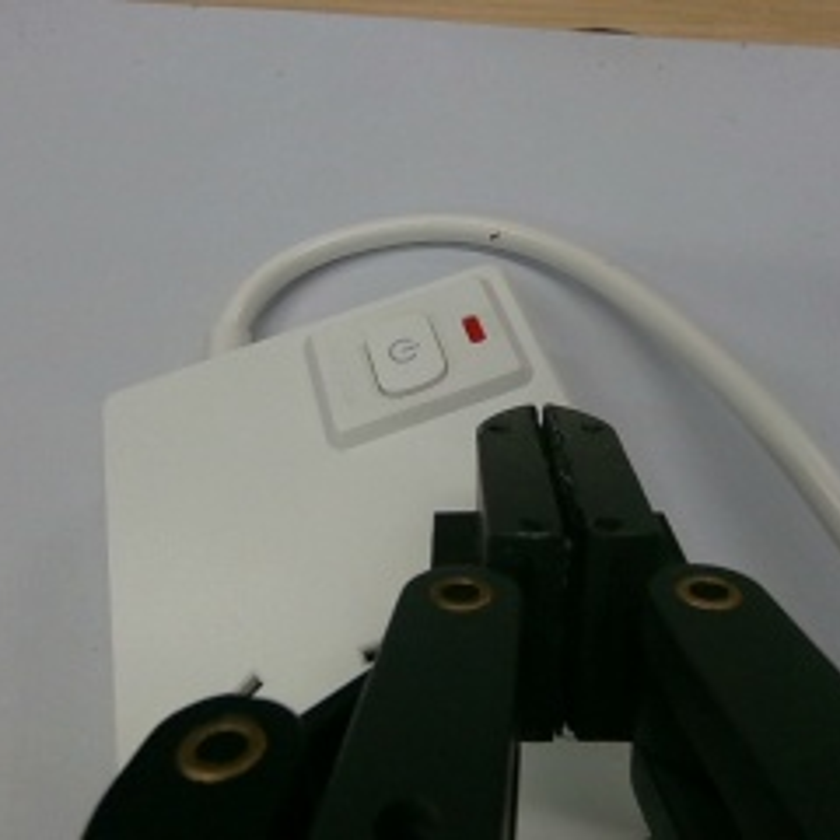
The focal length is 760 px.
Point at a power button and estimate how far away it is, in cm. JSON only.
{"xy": [407, 358], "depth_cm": 14.0}
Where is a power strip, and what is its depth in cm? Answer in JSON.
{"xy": [292, 449], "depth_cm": 13.6}
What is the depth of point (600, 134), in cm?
21.1
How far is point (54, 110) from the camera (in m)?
0.260
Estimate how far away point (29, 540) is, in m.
0.163
